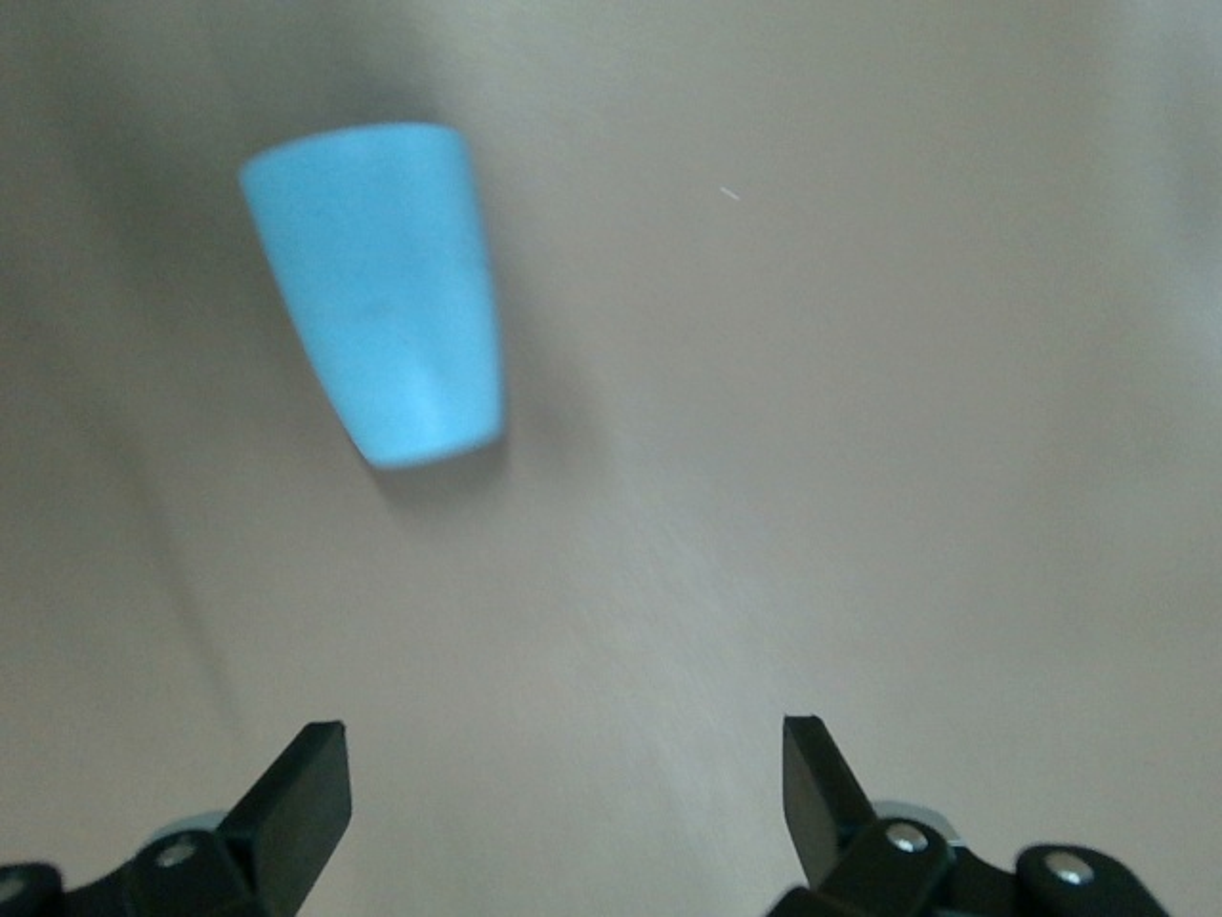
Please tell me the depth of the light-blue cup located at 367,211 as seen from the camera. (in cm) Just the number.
23.1
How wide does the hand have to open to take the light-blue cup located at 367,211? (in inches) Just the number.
2.7
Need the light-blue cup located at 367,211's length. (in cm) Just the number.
11.1
